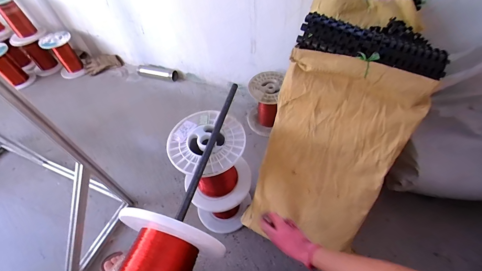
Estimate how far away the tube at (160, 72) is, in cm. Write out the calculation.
Edges: (137, 68), (178, 76)
Real size ≈ 25.8 cm
Size in pixels = √((178 - 137)² + (76 - 68)²) = 42 px
Focal length ≈ 240 px
Distance = focal length × real size / size in pixels = 240 × 25.8 / 42 = 147.4 cm
